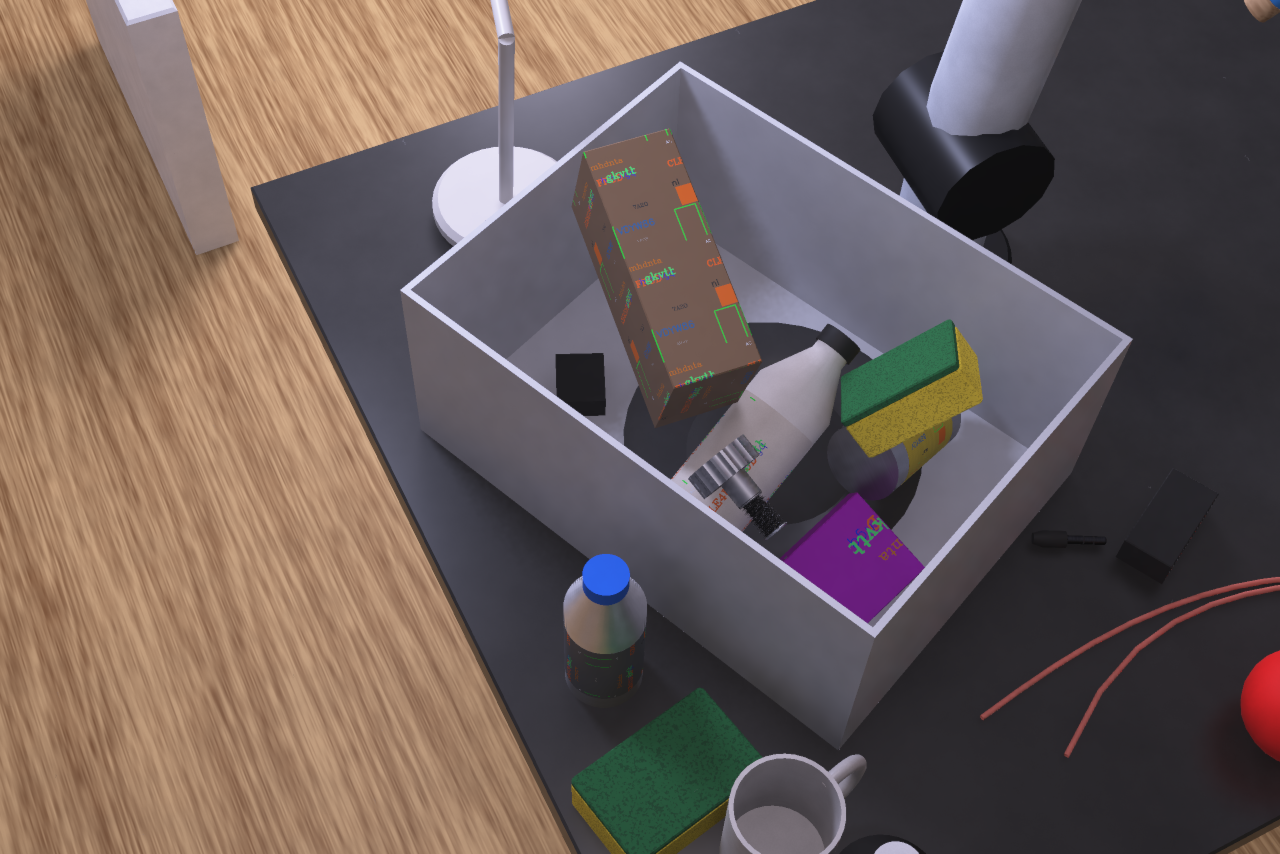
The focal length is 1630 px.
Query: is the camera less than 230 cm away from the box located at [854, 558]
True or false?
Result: true
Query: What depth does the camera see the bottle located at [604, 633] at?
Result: Estimated at 104.4 cm.
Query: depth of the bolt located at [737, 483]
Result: Approximately 108.6 cm.
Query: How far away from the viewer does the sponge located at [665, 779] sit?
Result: The depth is 105.9 cm.
